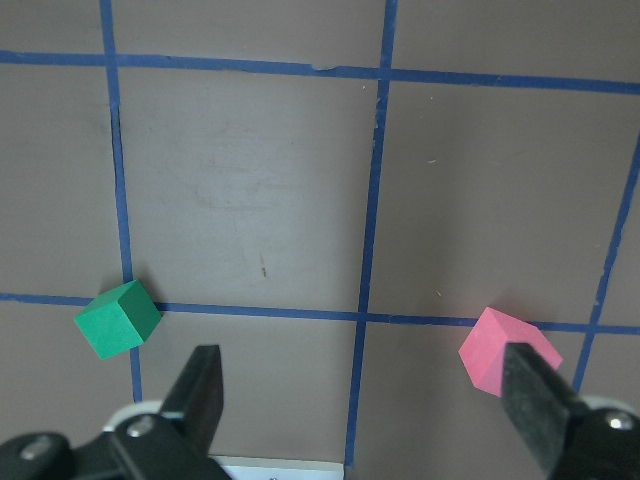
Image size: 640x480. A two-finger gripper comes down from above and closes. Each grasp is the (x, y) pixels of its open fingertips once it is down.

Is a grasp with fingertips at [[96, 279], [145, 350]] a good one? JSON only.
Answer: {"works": true}

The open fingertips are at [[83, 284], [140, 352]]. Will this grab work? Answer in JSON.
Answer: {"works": true}

